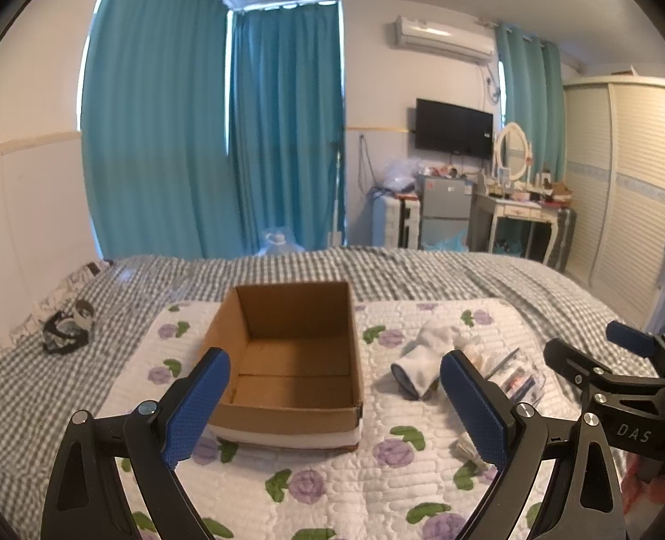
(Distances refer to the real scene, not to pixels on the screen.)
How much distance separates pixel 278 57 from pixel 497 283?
2.289 metres

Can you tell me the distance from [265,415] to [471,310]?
43.6cm

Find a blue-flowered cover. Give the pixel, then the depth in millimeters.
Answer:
(515, 373), 279 millimeters

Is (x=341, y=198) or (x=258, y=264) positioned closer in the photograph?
(x=258, y=264)

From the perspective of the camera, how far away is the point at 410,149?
1988mm

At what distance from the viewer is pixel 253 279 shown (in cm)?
62.3

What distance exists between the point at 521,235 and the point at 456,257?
201.1 centimetres

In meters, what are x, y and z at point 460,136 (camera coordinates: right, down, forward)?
(1.050, -1.107, 1.871)

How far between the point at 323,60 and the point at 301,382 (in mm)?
2337

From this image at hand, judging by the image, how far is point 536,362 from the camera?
14.38 inches

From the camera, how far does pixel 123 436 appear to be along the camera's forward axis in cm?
5.0

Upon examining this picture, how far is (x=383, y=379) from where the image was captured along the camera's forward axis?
37.2cm

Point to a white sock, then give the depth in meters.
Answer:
(423,360), 0.356 meters

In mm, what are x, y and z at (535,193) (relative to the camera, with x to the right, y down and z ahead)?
(1731, -666, 1786)

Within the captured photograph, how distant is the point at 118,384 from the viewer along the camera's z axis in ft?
1.083

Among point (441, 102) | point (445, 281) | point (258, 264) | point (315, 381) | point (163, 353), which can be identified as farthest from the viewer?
point (441, 102)

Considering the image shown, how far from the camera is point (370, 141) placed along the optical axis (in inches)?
78.36

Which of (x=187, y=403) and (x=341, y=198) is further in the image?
(x=341, y=198)

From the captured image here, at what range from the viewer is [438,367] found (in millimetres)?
350
